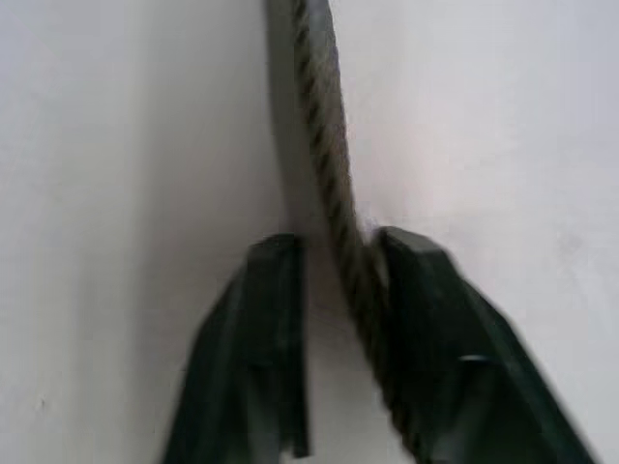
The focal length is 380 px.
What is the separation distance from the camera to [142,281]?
0.310 ft

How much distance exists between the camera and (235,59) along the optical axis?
98mm

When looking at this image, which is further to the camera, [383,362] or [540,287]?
[540,287]

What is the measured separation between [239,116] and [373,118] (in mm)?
35

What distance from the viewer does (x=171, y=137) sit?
0.099 metres

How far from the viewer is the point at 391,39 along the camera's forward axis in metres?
0.100

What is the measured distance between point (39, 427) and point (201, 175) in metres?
0.073

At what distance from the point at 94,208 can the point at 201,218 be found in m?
0.028

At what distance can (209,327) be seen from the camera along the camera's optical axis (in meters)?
0.065

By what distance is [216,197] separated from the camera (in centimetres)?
9.7

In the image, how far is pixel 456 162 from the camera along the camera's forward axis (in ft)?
0.336

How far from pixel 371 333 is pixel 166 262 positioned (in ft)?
0.176

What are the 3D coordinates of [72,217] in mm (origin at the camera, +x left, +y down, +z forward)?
(61, -2, 96)

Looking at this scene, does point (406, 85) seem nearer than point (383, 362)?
No

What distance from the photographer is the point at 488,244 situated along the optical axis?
0.102 metres

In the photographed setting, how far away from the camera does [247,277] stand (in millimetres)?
70

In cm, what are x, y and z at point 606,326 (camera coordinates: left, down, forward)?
(-8.2, 2.8, 10.2)

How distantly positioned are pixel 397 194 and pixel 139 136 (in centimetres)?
6.9

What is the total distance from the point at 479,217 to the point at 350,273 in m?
0.044

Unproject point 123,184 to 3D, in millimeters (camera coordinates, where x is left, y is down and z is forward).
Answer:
(48, -11, 98)
